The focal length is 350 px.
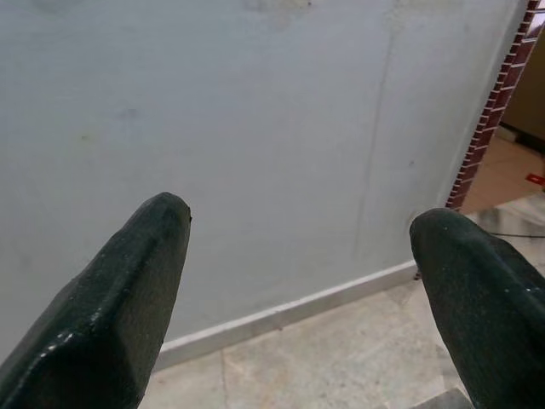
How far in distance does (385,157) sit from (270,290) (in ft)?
1.455

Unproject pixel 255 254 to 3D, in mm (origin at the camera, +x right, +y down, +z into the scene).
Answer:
(-43, 122, 811)

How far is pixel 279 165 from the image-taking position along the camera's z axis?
69.4 cm

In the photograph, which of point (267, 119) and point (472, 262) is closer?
point (472, 262)

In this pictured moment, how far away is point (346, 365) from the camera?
0.920m

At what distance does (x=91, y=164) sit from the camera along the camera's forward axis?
0.548 meters

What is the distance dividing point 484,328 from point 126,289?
0.226 feet

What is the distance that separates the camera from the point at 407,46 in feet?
2.153

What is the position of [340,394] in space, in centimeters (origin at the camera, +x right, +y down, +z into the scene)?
(16.7, 48.2, 86.4)

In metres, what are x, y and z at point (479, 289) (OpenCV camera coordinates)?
(0.042, 0.018, 0.070)

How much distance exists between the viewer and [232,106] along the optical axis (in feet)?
1.914

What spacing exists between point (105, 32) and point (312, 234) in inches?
23.34

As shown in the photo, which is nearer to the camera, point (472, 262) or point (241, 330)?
point (472, 262)

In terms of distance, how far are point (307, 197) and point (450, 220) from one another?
2.269 feet

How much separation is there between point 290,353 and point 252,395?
0.148 m

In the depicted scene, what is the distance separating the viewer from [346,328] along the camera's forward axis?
3.287ft

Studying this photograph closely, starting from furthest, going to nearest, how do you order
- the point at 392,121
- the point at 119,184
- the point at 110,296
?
the point at 392,121 → the point at 119,184 → the point at 110,296

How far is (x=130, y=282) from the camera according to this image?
2.49 inches

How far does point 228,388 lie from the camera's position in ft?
2.857

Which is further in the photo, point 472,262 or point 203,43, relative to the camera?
point 203,43

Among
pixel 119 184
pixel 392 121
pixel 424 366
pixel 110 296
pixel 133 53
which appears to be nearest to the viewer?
pixel 110 296

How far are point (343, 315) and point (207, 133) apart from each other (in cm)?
71.3

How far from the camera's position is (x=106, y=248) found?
7.1 cm
